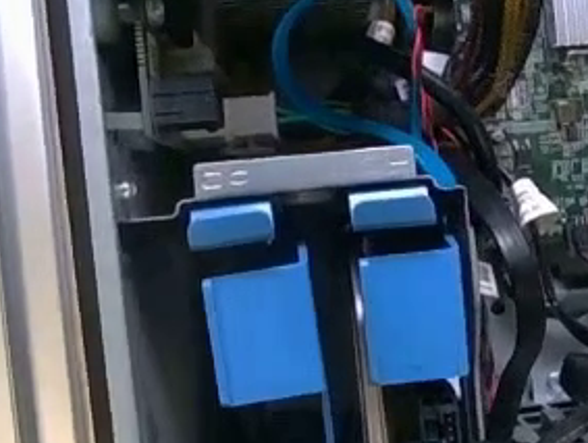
### How far does the camera sit from the blue-framed silver disk at pixel 410,306 in mm?
163 mm

### How far does the camera sit from the surface at 372,356 in mm?
164 mm

### How far does the camera sit from the surface at 42,335 in mm?
326 mm

### How far does the camera sit from the surface at 462,165 in mm?
214 mm

### How far does the camera sit from the surface at 21,375 in mm?
326 mm

### How far does the camera sit from the surface at 28,179 in mm?
327 mm

### camera distance: the surface at 73,59 less than the surface at 584,267? (yes/no)
yes

### Distance, the surface at 28,179 to the blue-framed silver disk at pixel 410,306 in mm?
208 mm

